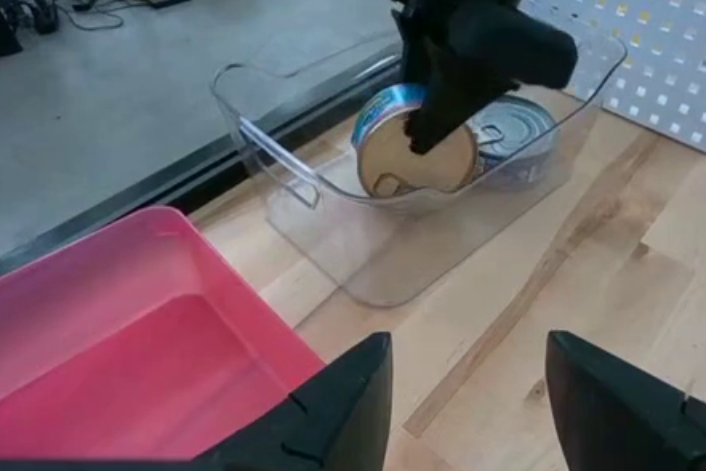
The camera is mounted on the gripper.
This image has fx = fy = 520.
Measured along the approach axis, the fingertips are short of the pink tray at (117, 353) by 17.4 centimeters.
Taken left-right from the claw, the tuna can at (397, 172) is located 3.0 centimeters to the left.
To be level with the tuna can at (397, 172), the gripper must still advance 25.2 centimeters.
For the TCP to aim directly at the pink tray at (117, 353), the required in-plane correction is 19.5 centimeters to the left and 10.3 centimeters down.
